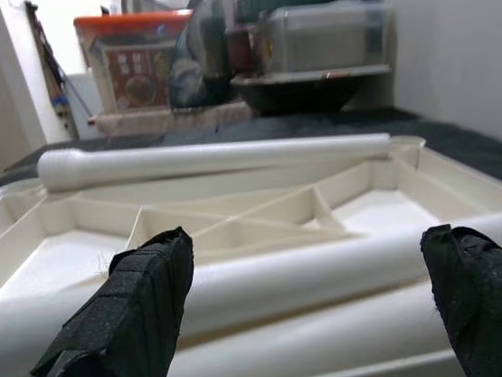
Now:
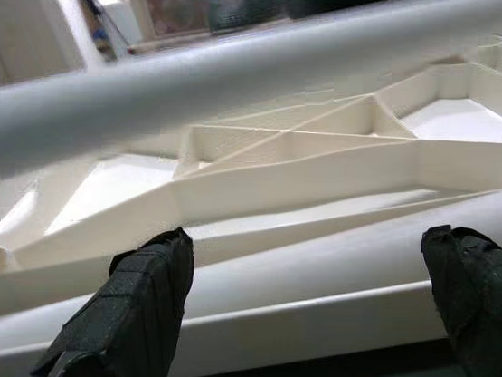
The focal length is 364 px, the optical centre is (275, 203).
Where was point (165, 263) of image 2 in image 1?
on the gripper
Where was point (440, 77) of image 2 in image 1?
[371, 171]
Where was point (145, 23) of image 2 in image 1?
[107, 97]
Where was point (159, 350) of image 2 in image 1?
on the gripper
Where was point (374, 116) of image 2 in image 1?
[313, 205]
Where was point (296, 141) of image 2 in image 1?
[241, 228]
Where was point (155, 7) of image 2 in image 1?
[119, 85]
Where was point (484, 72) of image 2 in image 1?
[407, 170]
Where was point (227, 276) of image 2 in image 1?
hidden
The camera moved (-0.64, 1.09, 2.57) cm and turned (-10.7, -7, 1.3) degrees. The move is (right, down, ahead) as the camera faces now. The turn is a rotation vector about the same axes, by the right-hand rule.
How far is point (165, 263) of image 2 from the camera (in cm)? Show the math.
Match in image 1: it moves with the camera, so can't triangulate
Depth ≈ 8.4 cm
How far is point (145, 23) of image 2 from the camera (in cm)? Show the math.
Match in image 1: (107, 97)
Lens distortion: small
Corrected for the turn = (107, 97) rotated by (10.7, 7, -1.3) degrees = (145, 29)
Shift in y = 29 − 23 = 6 px, too small to triangulate
Depth ≈ 108.9 cm
